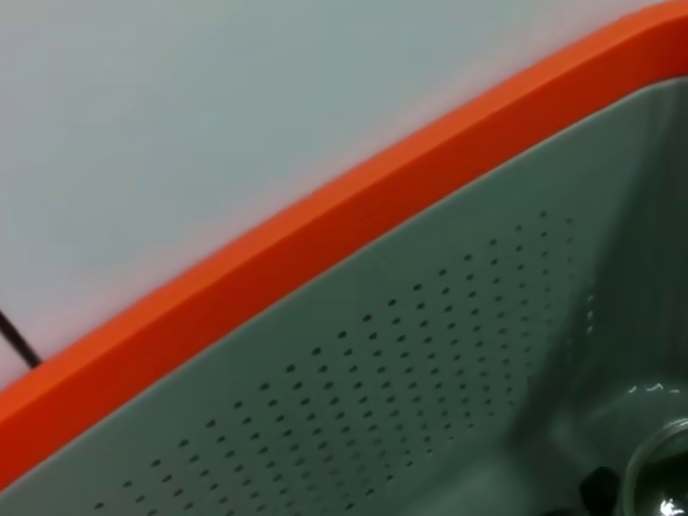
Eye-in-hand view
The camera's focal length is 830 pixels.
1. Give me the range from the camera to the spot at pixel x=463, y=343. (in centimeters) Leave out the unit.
30.9
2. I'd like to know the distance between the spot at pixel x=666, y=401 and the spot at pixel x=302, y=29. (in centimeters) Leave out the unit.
25.6
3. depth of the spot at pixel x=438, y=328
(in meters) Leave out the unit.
0.294
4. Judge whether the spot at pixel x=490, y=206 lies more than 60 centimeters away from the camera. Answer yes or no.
no
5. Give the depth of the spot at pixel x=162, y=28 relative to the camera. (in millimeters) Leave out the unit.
190
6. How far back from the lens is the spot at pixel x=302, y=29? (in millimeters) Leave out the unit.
210
